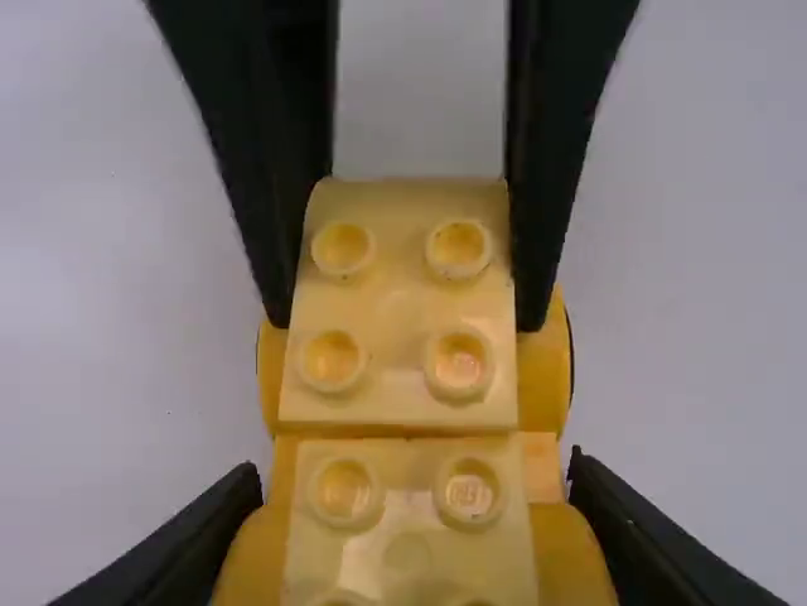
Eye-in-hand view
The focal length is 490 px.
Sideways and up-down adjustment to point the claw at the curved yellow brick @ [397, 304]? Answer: left: 0 cm; up: 4 cm
